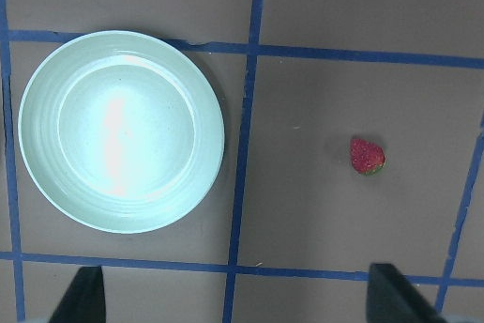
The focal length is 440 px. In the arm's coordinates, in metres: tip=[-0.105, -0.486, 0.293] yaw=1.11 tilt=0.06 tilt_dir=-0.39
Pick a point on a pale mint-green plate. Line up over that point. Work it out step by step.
Pale mint-green plate: at (122, 138)
Going straight down, the gripper lands at: (220, 132)
Offset right in the image ≈ -0.096 m
Offset up in the image ≈ -0.006 m
Image right, in the arm's axes = (cos(yaw), sin(yaw)) = (cos(1.11), sin(1.11)) = (0.445, 0.896)
Image up, in the arm's axes = (-sin(yaw), cos(yaw)) = (-0.896, 0.445)
Move = offset right * image right + offset up * image up = -0.096 * (0.445, 0.896) + (-0.006) * (-0.896, 0.445) = (-0.037, -0.089) m
Goal = tip + move = (-0.105, -0.486) + (-0.037, -0.089) = (-0.142, -0.575) m
Length of the move = sqrt((-0.037)^2 + (-0.089)^2) = 0.096 m
Lined up before the move (within 0.02 m)? 0.096 >= 0.02, so no
